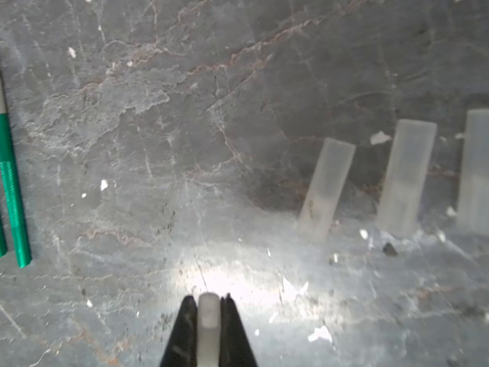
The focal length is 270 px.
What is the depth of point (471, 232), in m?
0.102
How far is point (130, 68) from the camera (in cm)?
13.4
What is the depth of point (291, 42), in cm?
11.0
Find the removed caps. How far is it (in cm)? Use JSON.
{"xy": [405, 176], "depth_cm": 10.5}
